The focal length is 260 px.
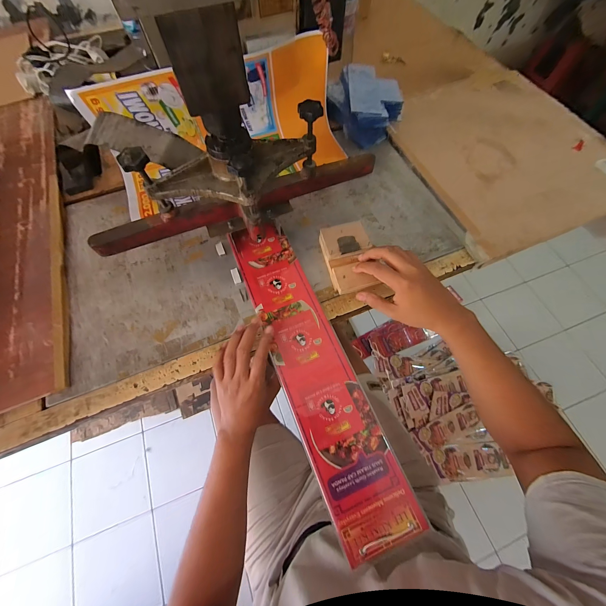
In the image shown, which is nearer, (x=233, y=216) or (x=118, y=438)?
(x=233, y=216)

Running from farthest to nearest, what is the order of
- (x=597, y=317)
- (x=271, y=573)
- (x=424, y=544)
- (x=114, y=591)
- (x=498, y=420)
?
1. (x=597, y=317)
2. (x=114, y=591)
3. (x=271, y=573)
4. (x=498, y=420)
5. (x=424, y=544)

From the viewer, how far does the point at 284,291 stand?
1.478 ft

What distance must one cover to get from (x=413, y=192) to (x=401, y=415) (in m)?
0.864

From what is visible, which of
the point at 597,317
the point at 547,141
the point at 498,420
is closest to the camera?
the point at 498,420

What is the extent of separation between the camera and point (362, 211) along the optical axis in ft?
1.726

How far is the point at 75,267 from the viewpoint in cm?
47.6

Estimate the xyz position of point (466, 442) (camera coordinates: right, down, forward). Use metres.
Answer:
(0.710, 0.606, 1.134)

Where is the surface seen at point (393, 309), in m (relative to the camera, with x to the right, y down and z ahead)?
(0.136, 0.009, 0.396)

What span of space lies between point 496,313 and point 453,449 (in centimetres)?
95.1

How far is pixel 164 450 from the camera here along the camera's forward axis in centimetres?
115.5

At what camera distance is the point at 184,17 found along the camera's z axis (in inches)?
8.81

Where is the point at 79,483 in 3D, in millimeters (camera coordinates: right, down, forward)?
(-939, 757, 1101)

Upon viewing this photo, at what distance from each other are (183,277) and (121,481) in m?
1.158

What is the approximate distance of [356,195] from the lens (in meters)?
0.543

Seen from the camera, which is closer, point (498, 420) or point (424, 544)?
point (424, 544)

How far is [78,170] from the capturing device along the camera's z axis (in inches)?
21.53

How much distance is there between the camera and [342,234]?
46.0cm

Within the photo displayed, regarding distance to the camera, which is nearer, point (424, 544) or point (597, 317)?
point (424, 544)

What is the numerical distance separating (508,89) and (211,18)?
80.2 cm

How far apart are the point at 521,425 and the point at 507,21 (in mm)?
2746

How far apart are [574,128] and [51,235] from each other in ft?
3.802

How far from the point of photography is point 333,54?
19.92 inches
